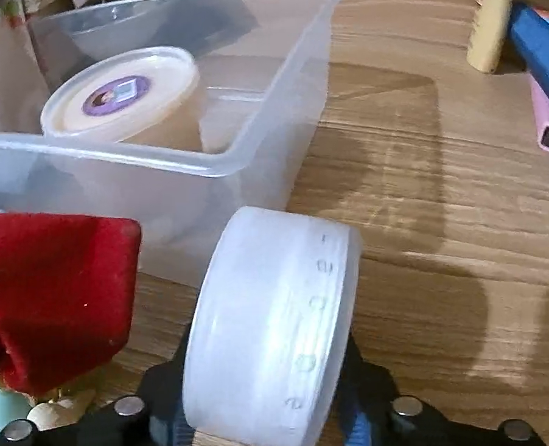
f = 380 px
Q1. What's the as-the-crow-flies distance from the white round jar @ (277, 325) to point (90, 62)?
A) 30.4cm B) 18.6cm
A1. A

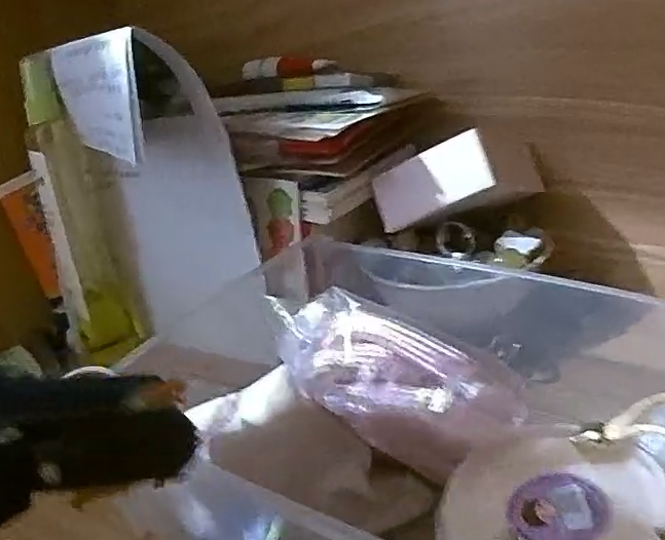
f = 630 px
Q2. What's the as-the-crow-flies distance from point (425, 419) to point (335, 40)?
A) 15.0cm B) 31.7cm C) 3.4cm D) 7.1cm
A2. B

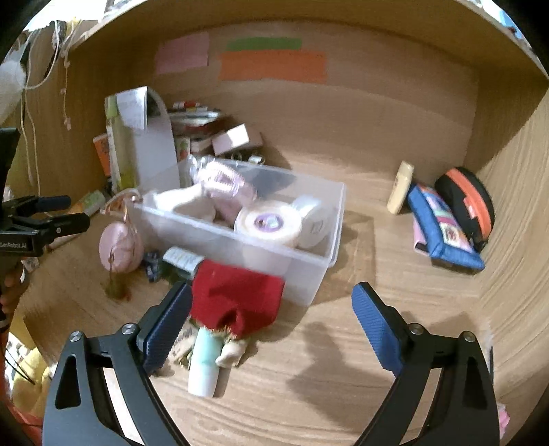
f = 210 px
Q3. What's the as-the-crow-flies distance from the pale green tube @ (204, 365) to the cream bottle @ (400, 187)?
A) 55.4cm B) 39.0cm C) 78.6cm
A3. B

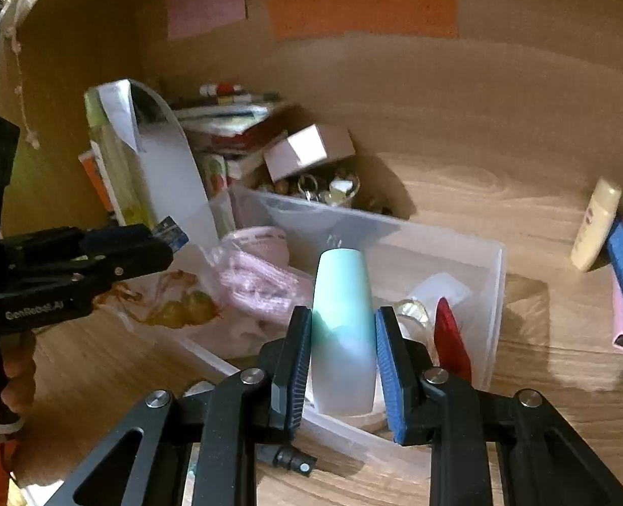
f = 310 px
Q4. What's the as-the-crow-flies distance from the cream tube @ (595, 222) to point (547, 347)?
A) 29.9cm B) 65.1cm C) 13.7cm
A4. C

